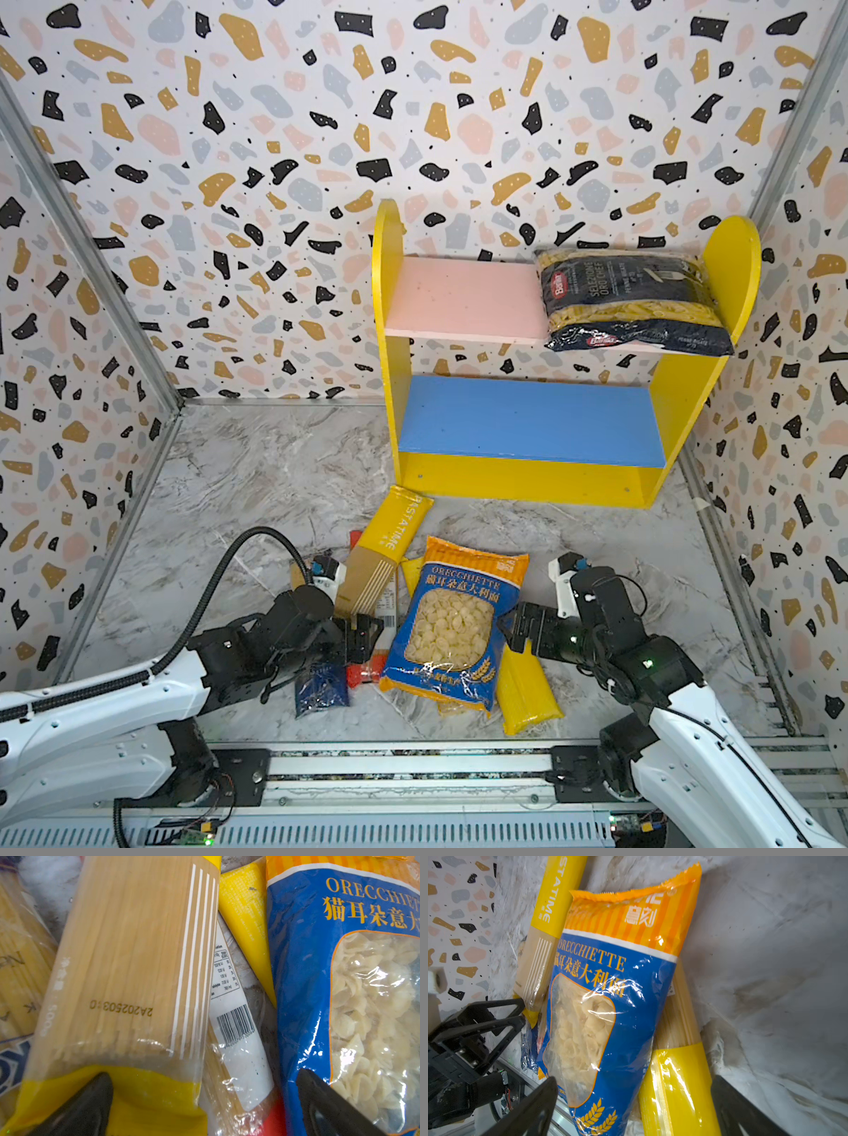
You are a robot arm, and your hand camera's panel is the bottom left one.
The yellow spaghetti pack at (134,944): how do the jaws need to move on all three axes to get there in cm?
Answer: Left 3.4 cm, then up 5.5 cm, then forward 3.3 cm.
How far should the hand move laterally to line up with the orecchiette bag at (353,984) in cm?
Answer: Right 10.4 cm.
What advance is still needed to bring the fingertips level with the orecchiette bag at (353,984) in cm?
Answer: 5.6 cm.
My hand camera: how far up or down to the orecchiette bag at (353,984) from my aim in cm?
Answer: Up 1.9 cm.
